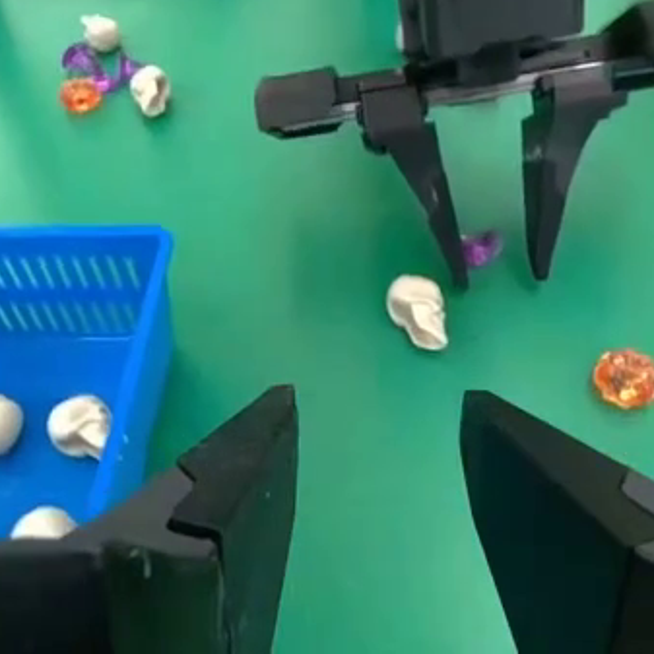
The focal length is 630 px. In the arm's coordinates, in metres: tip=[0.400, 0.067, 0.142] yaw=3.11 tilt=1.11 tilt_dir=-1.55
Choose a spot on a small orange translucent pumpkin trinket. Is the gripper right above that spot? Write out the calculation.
Small orange translucent pumpkin trinket: pixel (623, 373)
Where the gripper would land: (394, 633)
Offset right in the image: about 0.096 m
Offset up in the image: about 0.088 m
Image right, in the arm's axes = (cos(yaw), sin(yaw)) = (cos(3.11), sin(3.11)) = (-1.000, 0.032)
Image up, in the arm's axes = (-sin(yaw), cos(yaw)) = (-0.032, -1.000)
Move = offset right * image right + offset up * image up = 0.096 * (-1.000, 0.032) + 0.088 * (-0.032, -1.000) = (-0.099, -0.085) m
Target = tip + move = (0.400, 0.067) + (-0.099, -0.085) = (0.301, -0.018) m
Distance to move = sqrt((-0.099)^2 + (-0.085)^2) = 0.130 m
Lined up (within 0.02 m)? 0.130 >= 0.02, so no
